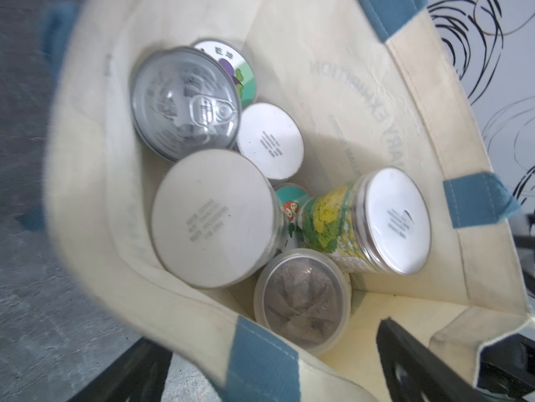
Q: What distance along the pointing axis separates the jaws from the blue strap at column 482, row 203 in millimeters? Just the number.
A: 88
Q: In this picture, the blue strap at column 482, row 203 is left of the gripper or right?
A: right
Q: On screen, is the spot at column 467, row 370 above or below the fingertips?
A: below
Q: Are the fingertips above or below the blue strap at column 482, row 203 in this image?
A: below
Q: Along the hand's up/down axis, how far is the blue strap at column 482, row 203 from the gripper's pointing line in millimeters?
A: 12 up
